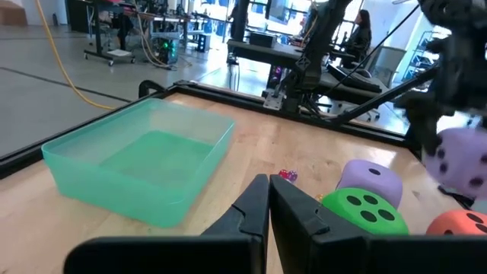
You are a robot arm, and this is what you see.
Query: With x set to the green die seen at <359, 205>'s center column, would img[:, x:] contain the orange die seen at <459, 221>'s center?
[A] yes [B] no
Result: A
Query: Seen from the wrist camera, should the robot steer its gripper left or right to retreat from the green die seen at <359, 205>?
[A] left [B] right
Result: A
